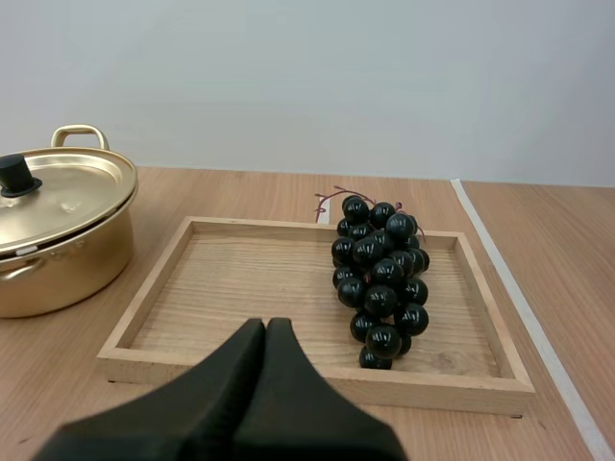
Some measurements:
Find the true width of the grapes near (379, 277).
Around 0.8 in, I'd say.
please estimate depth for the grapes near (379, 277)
Around 9.5 in.
